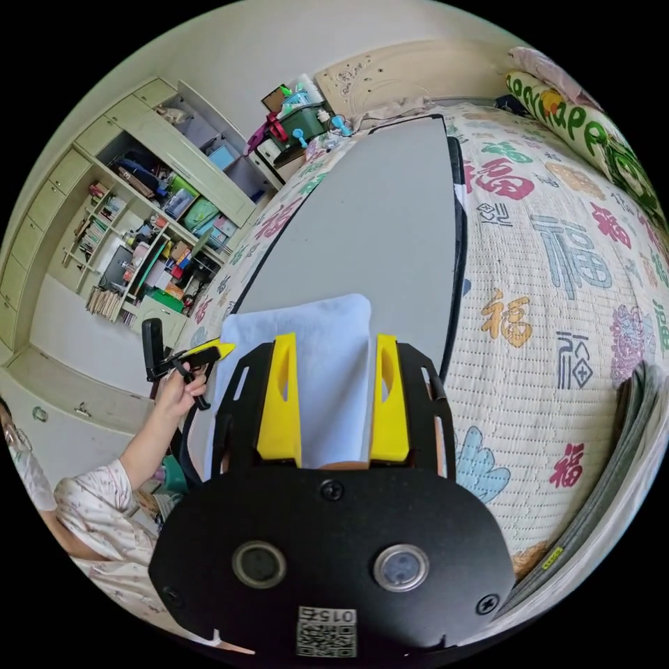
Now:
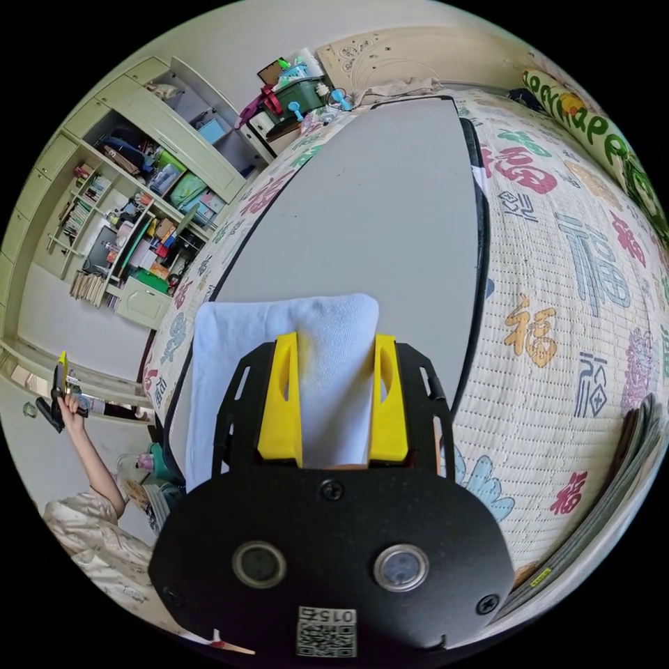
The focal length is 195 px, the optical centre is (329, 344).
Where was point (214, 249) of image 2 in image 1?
[233, 270]
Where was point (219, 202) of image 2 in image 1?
[231, 226]
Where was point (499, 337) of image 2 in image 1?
[476, 325]
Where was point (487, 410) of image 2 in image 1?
[471, 386]
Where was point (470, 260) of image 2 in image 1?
[449, 266]
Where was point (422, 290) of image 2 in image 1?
[409, 294]
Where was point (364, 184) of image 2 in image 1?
[362, 209]
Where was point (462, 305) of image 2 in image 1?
[442, 302]
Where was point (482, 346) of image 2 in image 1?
[462, 334]
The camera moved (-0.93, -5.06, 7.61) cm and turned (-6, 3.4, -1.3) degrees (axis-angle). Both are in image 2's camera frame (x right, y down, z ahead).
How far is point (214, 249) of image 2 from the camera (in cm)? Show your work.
Match in image 1: (233, 270)
Lens distortion: too large to triangulate
Depth by eye ≈ 91.1 cm
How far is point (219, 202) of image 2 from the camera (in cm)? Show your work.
Match in image 1: (231, 226)
Lens distortion: too large to triangulate
Depth by eye ≈ 286.1 cm
